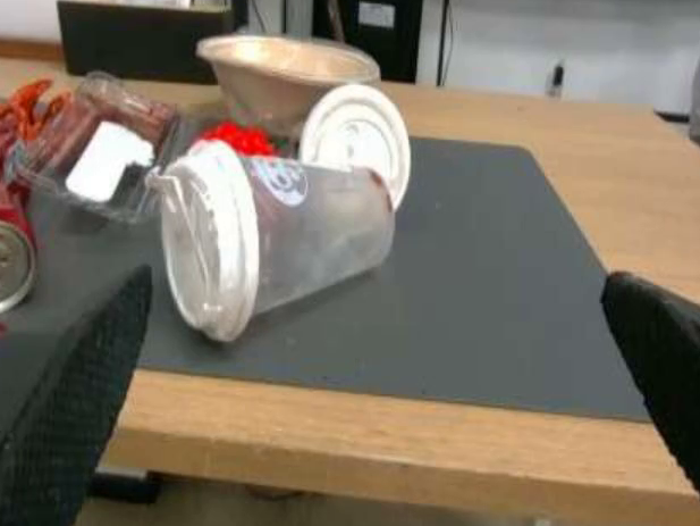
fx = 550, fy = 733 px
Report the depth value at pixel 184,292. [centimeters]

31.1 centimeters

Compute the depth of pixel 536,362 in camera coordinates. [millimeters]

324 millimeters

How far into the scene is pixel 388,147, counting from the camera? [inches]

16.4 inches

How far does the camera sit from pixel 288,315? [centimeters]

34.5 centimeters

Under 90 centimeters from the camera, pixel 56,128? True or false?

True

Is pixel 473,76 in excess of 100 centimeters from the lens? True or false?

True

